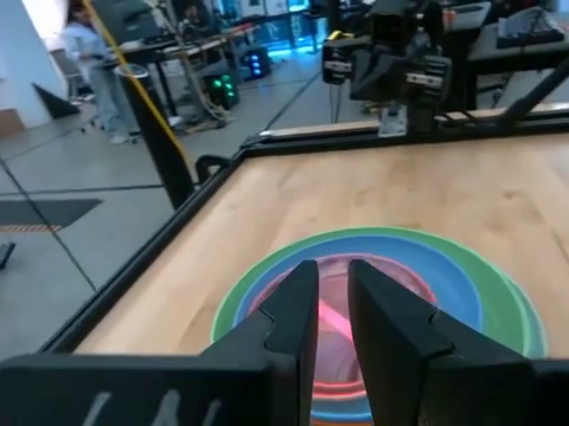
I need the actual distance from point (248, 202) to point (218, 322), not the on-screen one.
32.8 centimetres
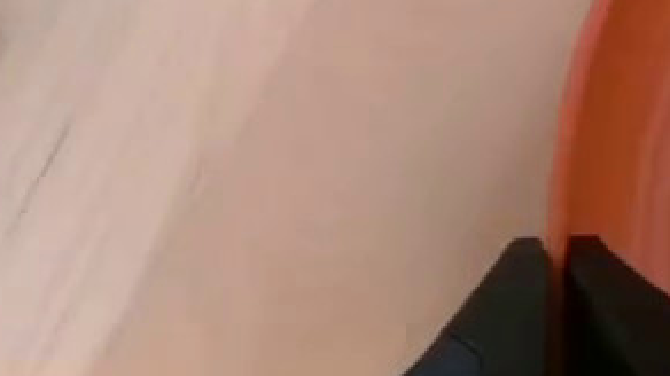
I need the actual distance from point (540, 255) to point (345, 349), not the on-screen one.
3.8 centimetres
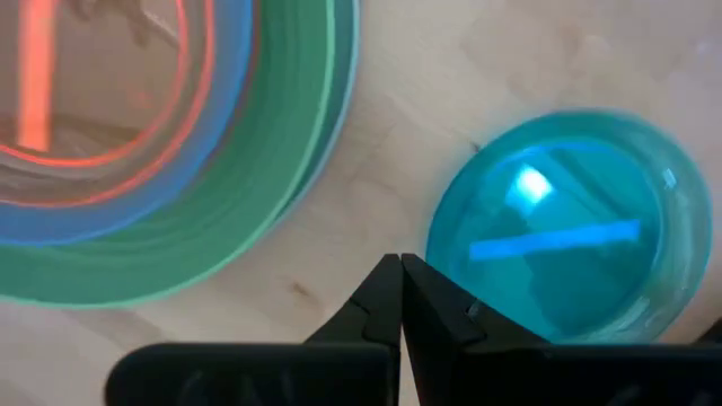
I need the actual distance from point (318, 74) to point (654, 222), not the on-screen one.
20.0 centimetres
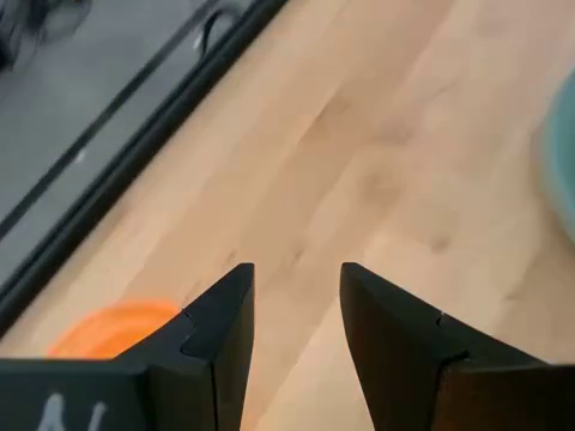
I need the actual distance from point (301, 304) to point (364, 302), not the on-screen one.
17.8 centimetres
